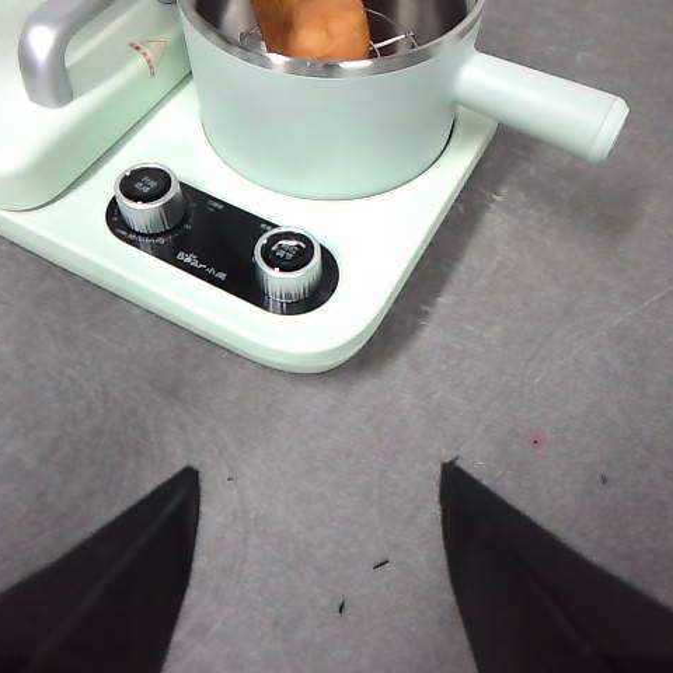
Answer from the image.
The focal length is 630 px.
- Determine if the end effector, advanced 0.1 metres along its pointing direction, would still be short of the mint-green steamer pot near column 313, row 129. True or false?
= True
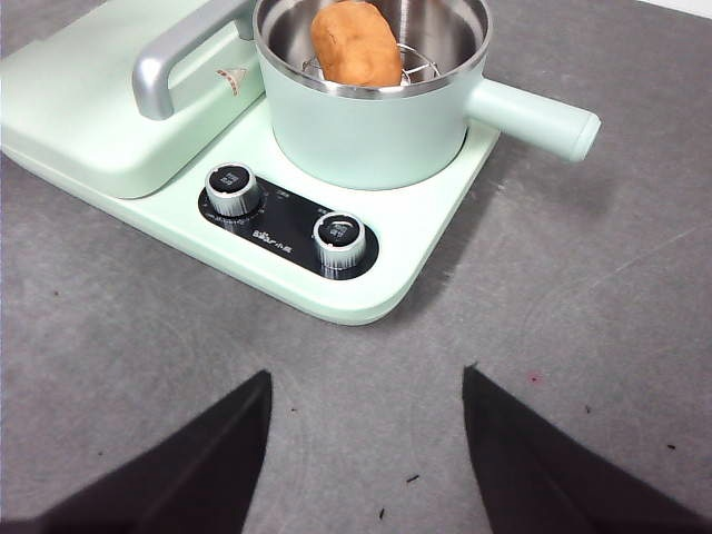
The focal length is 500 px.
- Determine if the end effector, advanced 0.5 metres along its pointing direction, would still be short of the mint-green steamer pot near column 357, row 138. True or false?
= False
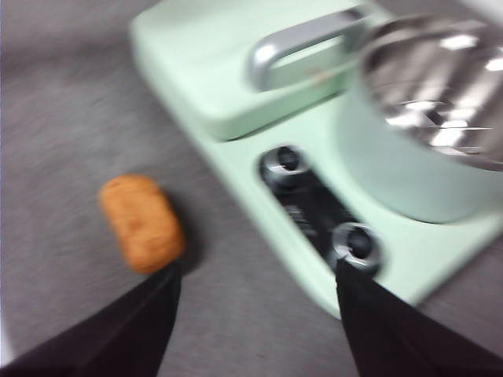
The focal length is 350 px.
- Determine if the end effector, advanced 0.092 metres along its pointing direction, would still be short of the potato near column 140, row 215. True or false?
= True
